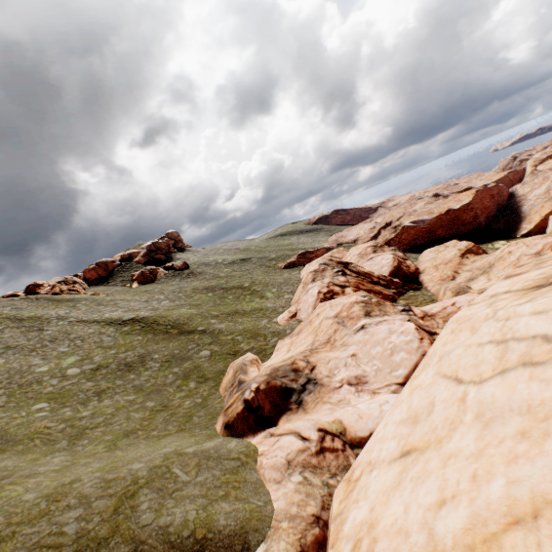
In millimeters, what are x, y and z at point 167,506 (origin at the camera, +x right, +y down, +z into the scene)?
(-4701, 9924, 13464)

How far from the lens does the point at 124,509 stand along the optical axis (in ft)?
43.2

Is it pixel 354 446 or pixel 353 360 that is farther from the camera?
pixel 353 360

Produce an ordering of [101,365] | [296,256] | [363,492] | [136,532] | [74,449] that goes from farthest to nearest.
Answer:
[296,256] > [101,365] > [74,449] > [136,532] > [363,492]

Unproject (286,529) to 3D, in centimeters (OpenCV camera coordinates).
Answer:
(38, 1014, 1275)

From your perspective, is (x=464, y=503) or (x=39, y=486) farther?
(x=39, y=486)

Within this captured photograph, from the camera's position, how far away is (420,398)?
4.70 m

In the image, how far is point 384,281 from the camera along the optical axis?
46.3 meters

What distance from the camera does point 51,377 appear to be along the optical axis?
29.7 m

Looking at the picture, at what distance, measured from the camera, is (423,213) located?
258ft

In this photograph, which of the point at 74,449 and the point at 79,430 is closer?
the point at 74,449

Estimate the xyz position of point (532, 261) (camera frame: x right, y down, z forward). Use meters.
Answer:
(5.45, -0.30, 6.85)

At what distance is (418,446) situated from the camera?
3.94 metres

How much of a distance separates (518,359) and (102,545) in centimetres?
1542

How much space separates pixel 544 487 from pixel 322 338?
27431 mm

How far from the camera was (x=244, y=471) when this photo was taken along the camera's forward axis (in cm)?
1675

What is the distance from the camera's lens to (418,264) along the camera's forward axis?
2094 inches

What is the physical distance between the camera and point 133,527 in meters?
12.5

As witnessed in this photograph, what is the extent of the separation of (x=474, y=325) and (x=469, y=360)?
34.3 inches

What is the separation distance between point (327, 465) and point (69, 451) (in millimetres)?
16354

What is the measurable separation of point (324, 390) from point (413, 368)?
244 inches

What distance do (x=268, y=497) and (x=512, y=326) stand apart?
49.7ft

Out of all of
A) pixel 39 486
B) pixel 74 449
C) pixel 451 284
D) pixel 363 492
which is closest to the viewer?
pixel 363 492
